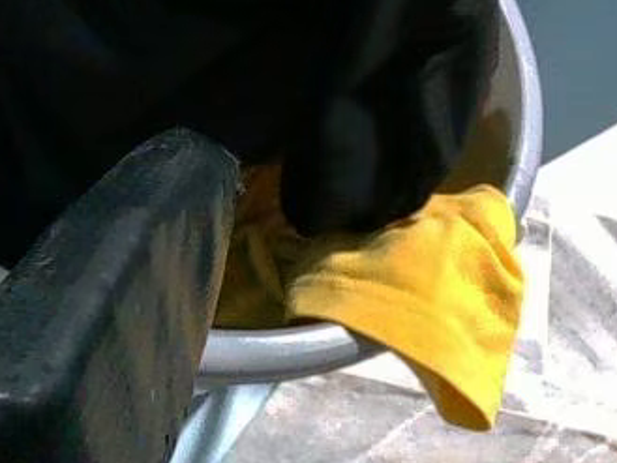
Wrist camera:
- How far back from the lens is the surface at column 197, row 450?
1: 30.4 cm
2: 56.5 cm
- 2
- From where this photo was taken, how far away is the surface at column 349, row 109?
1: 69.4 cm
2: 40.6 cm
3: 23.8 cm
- 3
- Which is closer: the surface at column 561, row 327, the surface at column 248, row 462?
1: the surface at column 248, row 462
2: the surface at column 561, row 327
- 1
